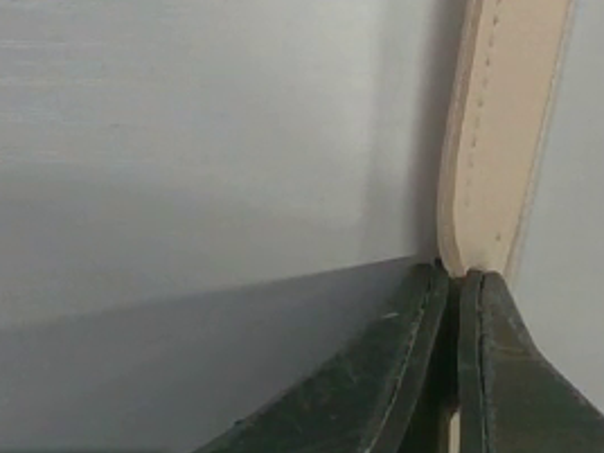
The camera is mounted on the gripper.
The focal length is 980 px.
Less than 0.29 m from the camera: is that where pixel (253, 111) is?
yes

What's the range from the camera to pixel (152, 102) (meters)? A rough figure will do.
It's roughly 0.13 m from the lens.

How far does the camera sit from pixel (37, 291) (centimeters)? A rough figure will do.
13 cm, roughly.

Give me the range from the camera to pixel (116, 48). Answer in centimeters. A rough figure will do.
Around 12 cm.

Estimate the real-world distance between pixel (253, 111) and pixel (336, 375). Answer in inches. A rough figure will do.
Roughly 2 in in a straight line.

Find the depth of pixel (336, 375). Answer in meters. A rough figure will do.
The camera is 0.10 m from pixel (336, 375).

